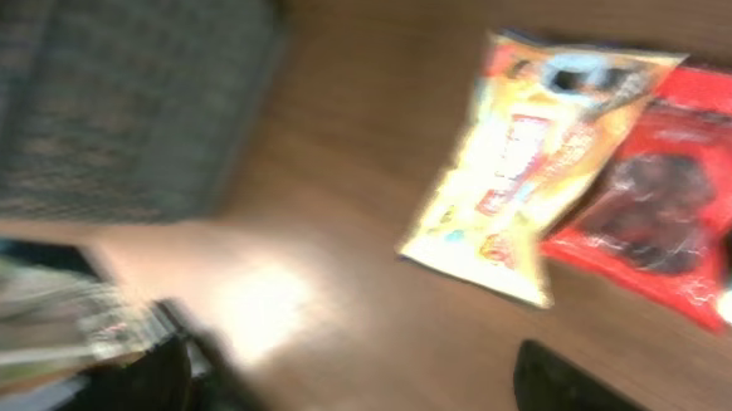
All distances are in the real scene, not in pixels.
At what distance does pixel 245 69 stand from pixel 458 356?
0.437m

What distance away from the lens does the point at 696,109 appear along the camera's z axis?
268mm

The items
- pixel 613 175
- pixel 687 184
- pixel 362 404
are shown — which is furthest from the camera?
pixel 362 404

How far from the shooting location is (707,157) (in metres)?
0.253

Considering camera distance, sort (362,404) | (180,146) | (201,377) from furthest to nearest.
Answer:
(180,146) → (201,377) → (362,404)

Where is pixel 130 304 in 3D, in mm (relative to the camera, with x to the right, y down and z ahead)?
(-401, 169, 671)

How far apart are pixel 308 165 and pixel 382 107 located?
0.116m

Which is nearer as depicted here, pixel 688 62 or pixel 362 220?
pixel 688 62

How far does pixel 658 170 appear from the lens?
265 mm

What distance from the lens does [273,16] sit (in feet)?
1.798

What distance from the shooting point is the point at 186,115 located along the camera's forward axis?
19.74 inches

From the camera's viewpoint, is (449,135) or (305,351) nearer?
(449,135)

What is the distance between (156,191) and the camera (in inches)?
20.33

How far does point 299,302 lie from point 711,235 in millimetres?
366

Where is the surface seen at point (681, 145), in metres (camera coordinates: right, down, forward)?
(0.199, -0.038, 0.264)

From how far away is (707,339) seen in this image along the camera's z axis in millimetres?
268

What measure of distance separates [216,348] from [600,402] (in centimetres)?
54.2

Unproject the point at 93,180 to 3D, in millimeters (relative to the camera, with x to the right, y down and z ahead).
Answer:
(-310, -29, 449)

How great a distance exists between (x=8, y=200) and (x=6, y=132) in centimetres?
7.2

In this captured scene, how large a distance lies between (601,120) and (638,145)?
0.028m

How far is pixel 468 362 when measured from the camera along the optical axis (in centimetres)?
34.7

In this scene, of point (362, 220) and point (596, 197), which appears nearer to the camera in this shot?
point (596, 197)

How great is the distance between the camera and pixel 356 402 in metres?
0.399
